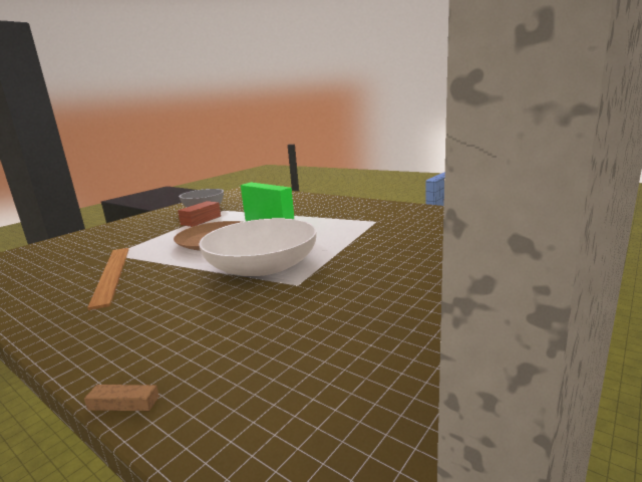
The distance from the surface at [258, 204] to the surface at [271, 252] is 10.3 in.
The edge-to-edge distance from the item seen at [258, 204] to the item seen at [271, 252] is 2.6 in.
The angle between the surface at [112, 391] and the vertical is 90°.
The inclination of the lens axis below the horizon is 19°.
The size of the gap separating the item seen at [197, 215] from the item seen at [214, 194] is 0.3 in.
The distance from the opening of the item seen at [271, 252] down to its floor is 1.7 in.
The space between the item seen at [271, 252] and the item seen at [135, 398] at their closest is 7.4 in.
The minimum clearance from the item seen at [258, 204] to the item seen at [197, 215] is 3.5 in.
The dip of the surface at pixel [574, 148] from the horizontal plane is 90°.
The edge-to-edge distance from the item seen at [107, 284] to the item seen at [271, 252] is 4.6 in.
